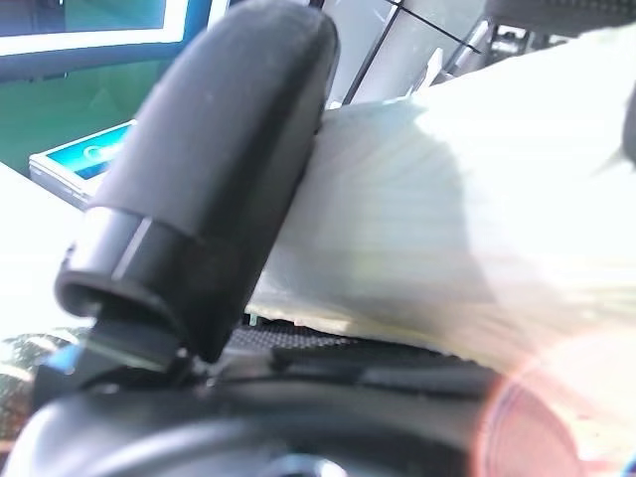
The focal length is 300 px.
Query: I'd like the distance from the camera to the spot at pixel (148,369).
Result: 5 centimeters
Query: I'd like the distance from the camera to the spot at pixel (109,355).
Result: 5 centimeters
